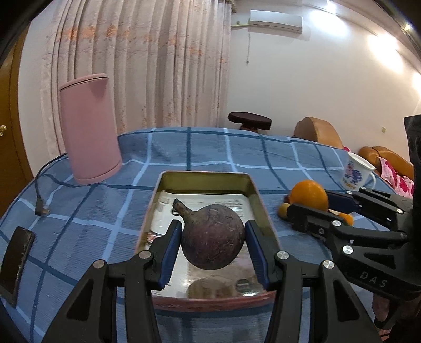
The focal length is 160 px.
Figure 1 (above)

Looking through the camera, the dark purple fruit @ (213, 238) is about 0.094 m away.
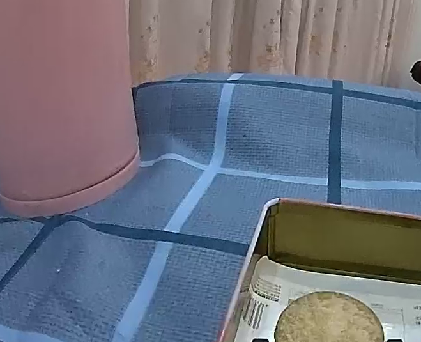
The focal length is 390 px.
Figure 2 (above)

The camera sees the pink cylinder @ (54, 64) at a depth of 0.255 m.
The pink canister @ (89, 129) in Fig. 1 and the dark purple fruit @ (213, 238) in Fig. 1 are 0.311 m apart.
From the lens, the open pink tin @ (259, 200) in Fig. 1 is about 0.213 m away.
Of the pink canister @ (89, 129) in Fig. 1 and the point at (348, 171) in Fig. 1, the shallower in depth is the pink canister @ (89, 129) in Fig. 1.
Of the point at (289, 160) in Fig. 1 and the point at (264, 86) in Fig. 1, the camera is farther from the point at (264, 86) in Fig. 1.
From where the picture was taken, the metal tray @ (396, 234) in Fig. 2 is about 0.192 m away.
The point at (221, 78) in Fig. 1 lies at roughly 2.021 m from the camera.
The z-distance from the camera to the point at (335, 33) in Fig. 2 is 1.722 m.
